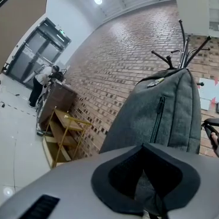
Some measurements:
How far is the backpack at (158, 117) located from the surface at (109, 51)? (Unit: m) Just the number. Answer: 2.033
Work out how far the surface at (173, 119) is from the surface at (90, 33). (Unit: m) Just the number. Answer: 5.928
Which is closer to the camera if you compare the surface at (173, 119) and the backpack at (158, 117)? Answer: surface at (173, 119)
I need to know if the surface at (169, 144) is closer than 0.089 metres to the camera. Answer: No
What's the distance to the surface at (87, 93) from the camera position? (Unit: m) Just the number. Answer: 1.632
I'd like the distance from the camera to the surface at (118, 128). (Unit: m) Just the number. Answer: 0.254
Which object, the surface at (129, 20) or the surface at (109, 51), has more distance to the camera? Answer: surface at (129, 20)
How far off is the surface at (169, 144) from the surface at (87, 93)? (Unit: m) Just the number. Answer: 1.612
